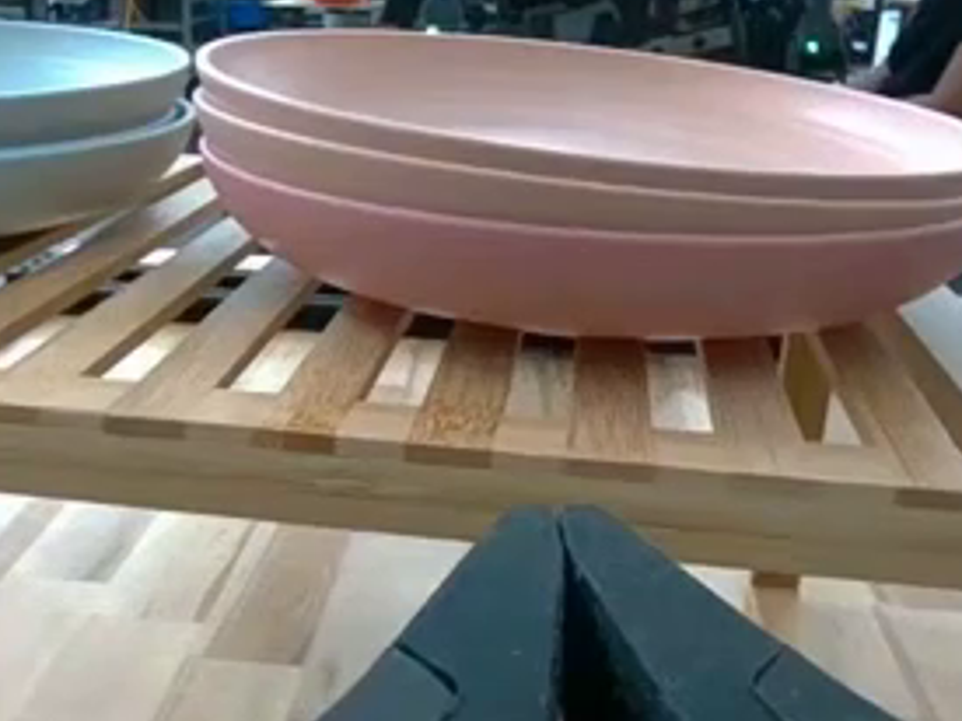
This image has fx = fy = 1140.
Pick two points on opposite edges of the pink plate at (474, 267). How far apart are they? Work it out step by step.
Actual span: about 15.1 cm
Edges: (248, 230), (953, 274)
Span in pixels = sqrt((953 - 248)^2 + (274 - 230)^2) = 706 px
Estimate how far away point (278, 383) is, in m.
0.229
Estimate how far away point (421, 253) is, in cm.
22.0
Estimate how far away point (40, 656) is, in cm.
41.4
